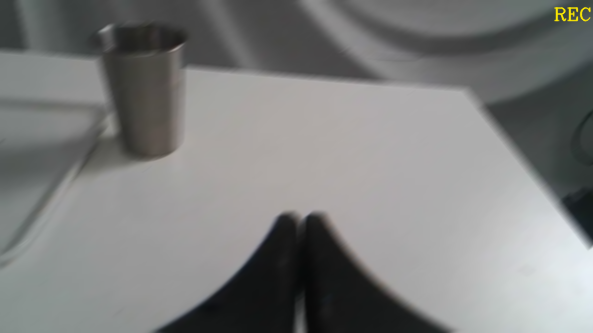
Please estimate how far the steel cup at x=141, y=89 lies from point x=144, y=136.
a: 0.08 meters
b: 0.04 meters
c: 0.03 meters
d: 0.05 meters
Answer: d
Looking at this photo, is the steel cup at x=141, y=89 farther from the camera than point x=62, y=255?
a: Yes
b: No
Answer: a
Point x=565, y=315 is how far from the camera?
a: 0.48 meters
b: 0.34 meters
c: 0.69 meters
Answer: b
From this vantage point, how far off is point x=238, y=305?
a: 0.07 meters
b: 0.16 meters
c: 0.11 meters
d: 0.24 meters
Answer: a
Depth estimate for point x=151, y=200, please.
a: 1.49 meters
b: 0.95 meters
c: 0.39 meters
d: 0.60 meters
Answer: c
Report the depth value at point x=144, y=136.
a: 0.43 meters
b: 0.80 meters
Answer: a
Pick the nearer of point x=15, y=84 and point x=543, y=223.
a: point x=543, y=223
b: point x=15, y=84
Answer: a
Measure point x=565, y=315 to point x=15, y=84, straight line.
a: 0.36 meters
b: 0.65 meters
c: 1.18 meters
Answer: b
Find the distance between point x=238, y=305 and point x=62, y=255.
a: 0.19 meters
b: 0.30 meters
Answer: b
